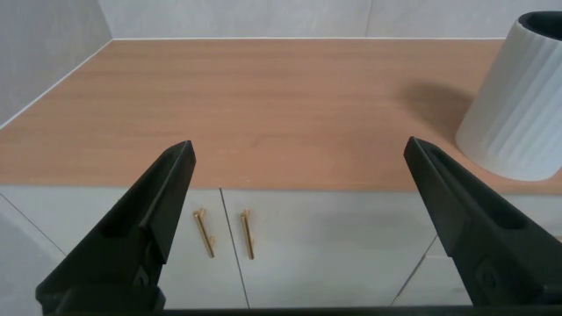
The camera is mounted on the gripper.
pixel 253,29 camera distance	87.3 cm
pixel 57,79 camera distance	68.4 cm
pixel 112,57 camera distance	79.0 cm
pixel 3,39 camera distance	55.6 cm
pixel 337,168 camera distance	45.7 cm
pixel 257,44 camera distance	85.4 cm
